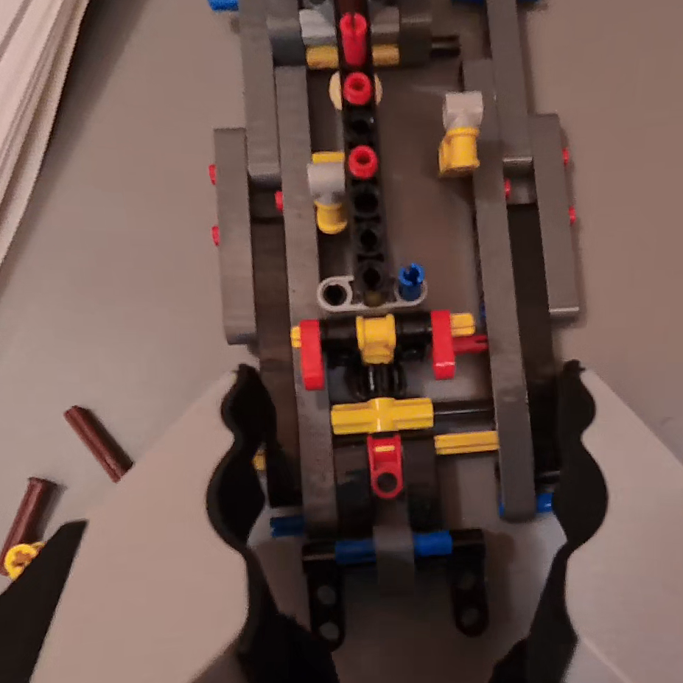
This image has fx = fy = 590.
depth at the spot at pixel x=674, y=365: 14.4 centimeters
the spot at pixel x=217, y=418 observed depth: 11.5 centimeters
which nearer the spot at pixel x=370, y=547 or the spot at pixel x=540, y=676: The spot at pixel x=540, y=676
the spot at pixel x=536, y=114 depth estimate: 16.7 centimeters
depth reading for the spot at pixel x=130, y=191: 17.4 centimeters
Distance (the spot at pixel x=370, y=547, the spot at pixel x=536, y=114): 12.2 centimeters
